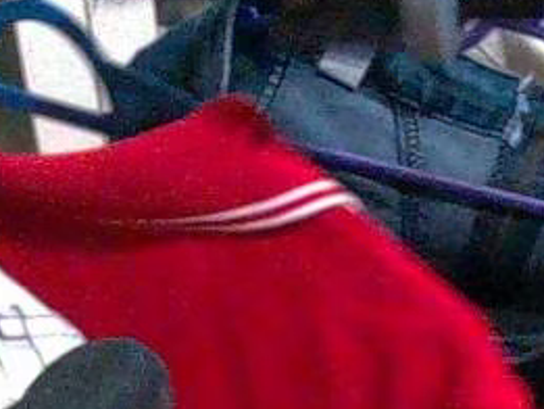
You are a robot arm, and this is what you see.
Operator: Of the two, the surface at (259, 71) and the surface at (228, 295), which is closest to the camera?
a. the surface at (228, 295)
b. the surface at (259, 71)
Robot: a
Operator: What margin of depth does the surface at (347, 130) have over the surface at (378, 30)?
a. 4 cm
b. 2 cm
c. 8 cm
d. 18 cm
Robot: d
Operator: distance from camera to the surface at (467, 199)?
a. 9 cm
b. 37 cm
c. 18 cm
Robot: b
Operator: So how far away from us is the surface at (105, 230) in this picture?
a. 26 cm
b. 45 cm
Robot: a
